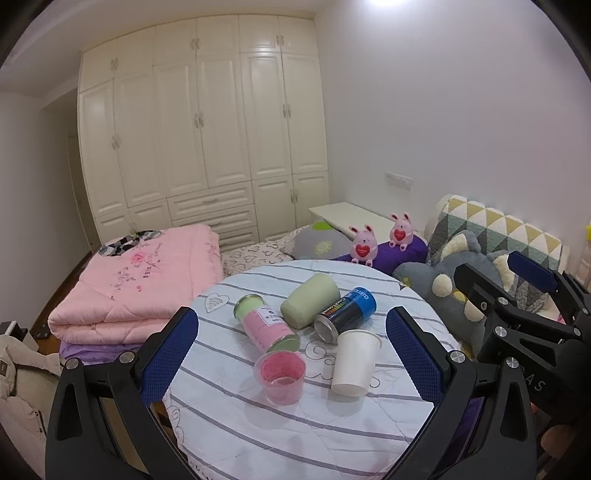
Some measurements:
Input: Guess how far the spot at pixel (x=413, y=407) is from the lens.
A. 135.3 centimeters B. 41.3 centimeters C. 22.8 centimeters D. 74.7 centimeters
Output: C. 22.8 centimeters
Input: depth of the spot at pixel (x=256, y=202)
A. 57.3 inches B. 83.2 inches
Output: B. 83.2 inches
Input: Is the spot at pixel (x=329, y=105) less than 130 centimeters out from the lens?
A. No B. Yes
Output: A. No
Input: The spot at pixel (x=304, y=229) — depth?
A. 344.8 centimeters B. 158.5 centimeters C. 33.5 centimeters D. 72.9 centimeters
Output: B. 158.5 centimeters
